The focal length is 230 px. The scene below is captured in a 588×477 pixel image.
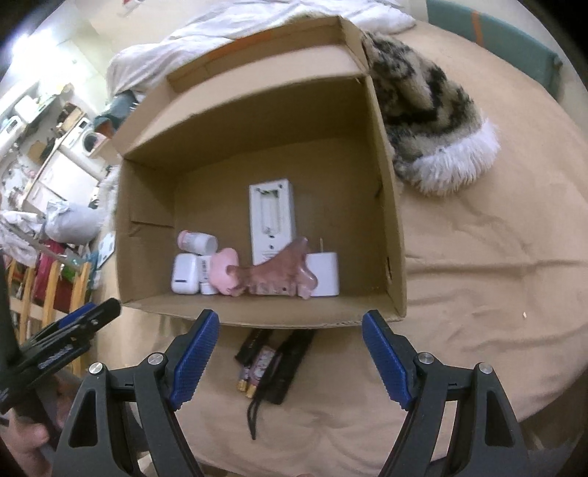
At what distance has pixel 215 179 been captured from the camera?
0.900 feet

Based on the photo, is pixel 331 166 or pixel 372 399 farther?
pixel 331 166

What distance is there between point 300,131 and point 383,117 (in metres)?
0.130

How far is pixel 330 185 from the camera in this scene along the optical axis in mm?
232

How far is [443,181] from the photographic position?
7.97 inches

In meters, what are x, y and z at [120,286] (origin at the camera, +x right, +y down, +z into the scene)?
(-0.196, 0.037, 0.200)

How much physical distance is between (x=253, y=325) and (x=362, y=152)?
0.204 m

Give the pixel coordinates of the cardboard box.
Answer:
(389,235)

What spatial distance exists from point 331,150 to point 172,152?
0.614 ft

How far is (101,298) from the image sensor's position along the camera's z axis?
3.492 ft

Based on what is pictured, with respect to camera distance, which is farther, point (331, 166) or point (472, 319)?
point (331, 166)

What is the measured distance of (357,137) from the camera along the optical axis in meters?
0.223

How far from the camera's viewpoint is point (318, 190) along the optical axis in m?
0.236

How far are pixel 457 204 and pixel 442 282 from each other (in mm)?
102

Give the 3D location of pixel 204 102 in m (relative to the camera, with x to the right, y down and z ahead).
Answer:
(-0.087, -0.150, 0.174)

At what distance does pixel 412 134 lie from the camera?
0.755 feet

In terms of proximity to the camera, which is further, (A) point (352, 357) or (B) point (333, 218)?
(B) point (333, 218)

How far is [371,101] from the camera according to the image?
12.7 cm
